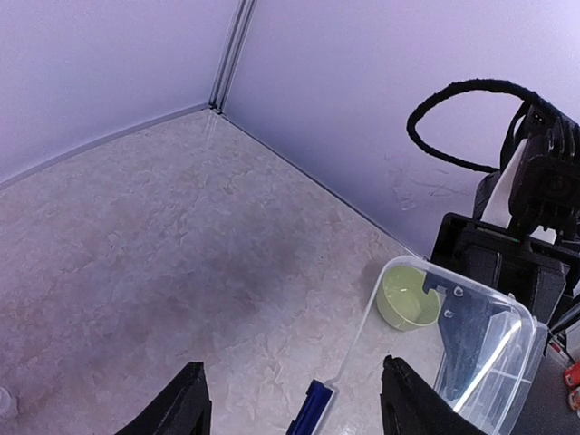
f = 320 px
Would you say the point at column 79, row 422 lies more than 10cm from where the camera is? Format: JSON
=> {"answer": true}
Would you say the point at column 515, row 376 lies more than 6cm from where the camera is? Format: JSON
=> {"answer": true}
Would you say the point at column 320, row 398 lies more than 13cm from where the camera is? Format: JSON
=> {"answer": false}
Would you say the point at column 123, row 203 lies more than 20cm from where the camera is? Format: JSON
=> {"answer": true}
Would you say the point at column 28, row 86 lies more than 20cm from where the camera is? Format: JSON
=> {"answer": true}
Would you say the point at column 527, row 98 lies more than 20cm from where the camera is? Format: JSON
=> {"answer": false}
